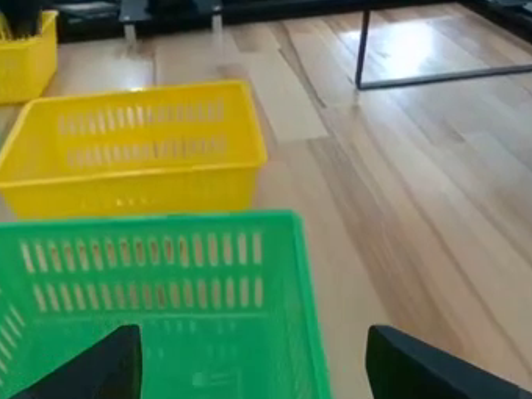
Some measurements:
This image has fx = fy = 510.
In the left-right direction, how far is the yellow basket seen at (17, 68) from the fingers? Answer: 7.5 in to the left.
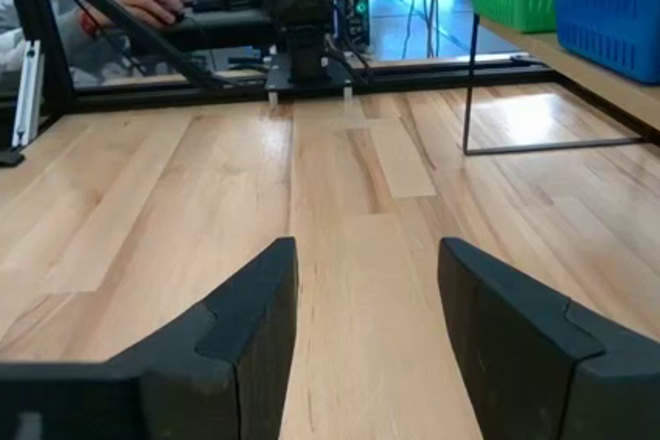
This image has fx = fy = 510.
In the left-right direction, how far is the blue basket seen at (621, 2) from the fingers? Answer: 5.6 in to the right.
